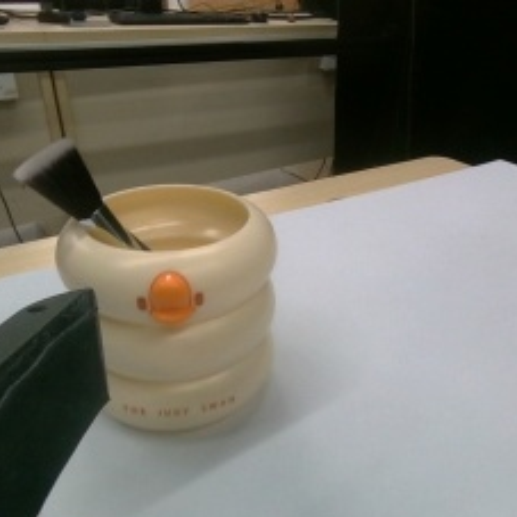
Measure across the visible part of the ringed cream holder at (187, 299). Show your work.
Physical span ≈ 12.6 cm
Edges: (165, 185), (165, 429)
Span in pixels = 429 − 185 = 244 px
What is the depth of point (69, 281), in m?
0.211
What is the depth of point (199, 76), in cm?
154.7
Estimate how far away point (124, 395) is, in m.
0.231
